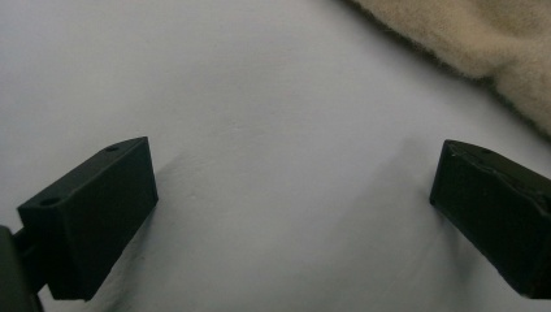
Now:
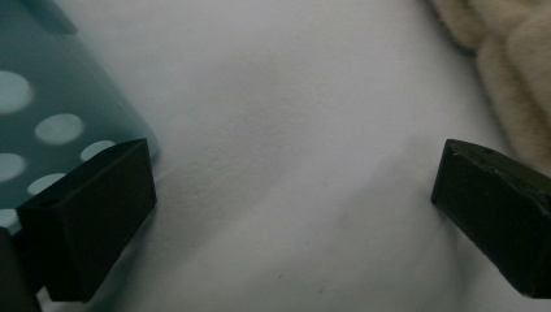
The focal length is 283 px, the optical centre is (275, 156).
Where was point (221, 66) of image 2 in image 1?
[86, 152]
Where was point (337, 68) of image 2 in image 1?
[221, 142]
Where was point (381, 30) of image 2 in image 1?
[272, 90]
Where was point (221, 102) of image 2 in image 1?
hidden
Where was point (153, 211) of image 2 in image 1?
on the gripper
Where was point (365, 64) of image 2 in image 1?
[254, 134]
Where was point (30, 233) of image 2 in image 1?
on the gripper
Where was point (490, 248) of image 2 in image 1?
on the gripper
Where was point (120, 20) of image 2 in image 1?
out of view
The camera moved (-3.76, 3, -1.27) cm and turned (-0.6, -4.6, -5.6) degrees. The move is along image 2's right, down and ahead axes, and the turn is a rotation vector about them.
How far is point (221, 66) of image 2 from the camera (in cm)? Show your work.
Same point in image 1: (86, 152)
Lens distortion: small
Corrected for the turn = (86, 152) rotated by (0.6, 4.6, 5.6) degrees = (118, 133)
Parallax in x = 118 − 221 = -103 px
Pixels from centre = 118 − 275 = -157 px
Depth = (focal length × move right − pixels from centre × move ahead) ÷ parallax = (283 × (-3.76) − (-157) × (-1.27)) ÷ (-103) = (-1064.08 − 199.39) ÷ (-103) = -1263.47 ÷ (-103) = 12.3 cm
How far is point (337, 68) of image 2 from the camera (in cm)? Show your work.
Same point in image 1: (221, 142)
Lens distortion: small
Corrected for the turn = (221, 142) rotated by (0.6, 4.6, 5.6) degrees = (246, 135)
Parallax in x = 246 − 337 = -91 px
Pixels from centre = 246 − 275 = -29 px
Depth = (focal length × move right − pixels from centre × move ahead) ÷ parallax = (283 × (-3.76) − (-29) × (-1.27)) ÷ (-91) = (-1064.08 − 36.83) ÷ (-91) = -1100.91 ÷ (-91) = 12.1 cm
